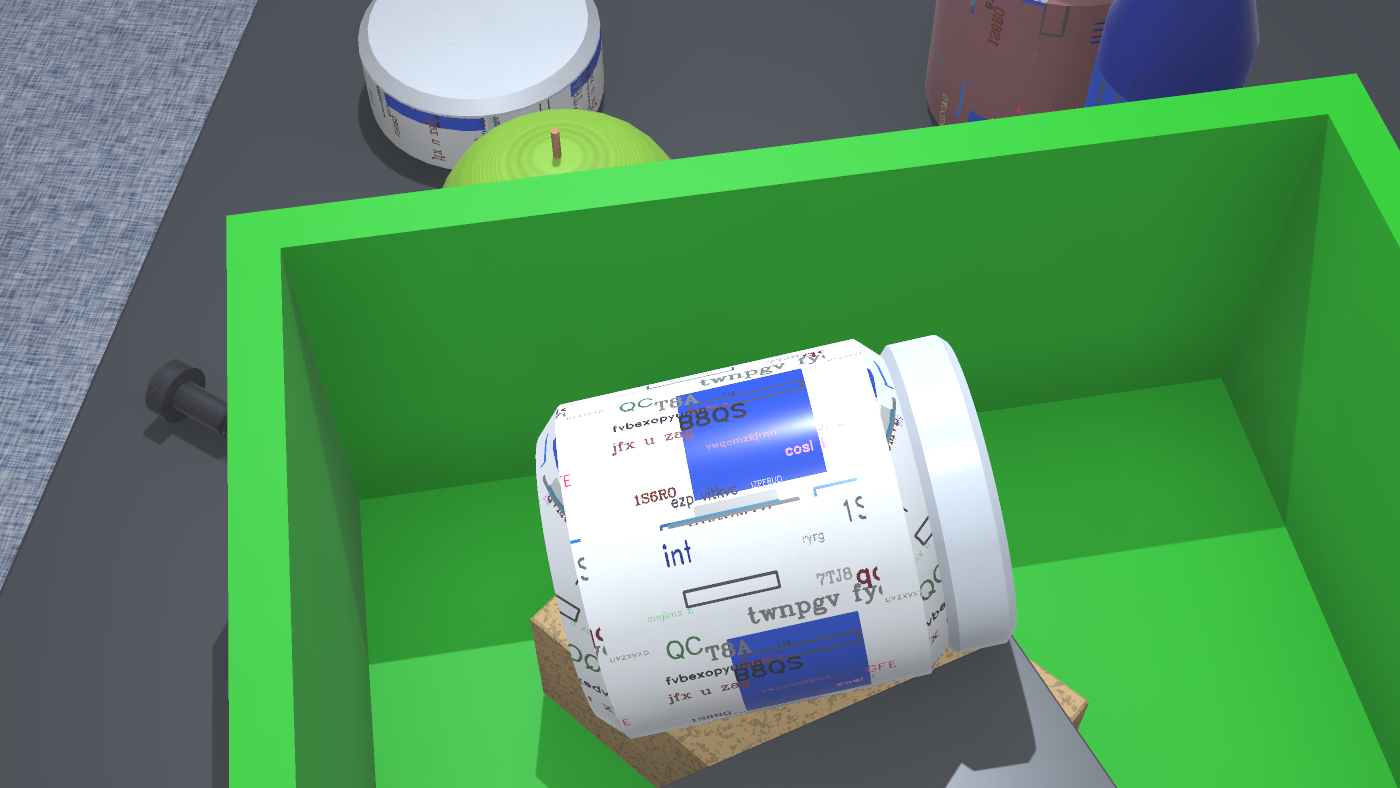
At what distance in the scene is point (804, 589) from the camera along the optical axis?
351 mm

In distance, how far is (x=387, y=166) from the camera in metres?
0.606

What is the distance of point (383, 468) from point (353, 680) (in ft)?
0.260

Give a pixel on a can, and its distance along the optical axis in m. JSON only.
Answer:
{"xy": [475, 67], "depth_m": 0.585}

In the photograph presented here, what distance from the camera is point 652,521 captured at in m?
0.352

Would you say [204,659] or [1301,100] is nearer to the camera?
[1301,100]

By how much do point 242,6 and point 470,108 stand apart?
132.8 cm

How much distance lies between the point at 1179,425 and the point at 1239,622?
70 mm

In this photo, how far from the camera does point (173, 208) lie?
0.595 meters

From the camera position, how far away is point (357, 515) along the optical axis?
51.0cm

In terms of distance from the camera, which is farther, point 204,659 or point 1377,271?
point 204,659

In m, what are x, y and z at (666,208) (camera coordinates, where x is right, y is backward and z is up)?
(-0.009, -0.437, 0.047)

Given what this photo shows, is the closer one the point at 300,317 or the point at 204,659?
the point at 300,317

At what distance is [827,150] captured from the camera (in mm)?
444

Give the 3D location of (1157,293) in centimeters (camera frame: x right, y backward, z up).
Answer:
(13.4, -50.2, 3.0)

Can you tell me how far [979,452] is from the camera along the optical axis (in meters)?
0.353

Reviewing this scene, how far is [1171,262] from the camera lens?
0.491m

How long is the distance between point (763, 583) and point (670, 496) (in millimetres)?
26
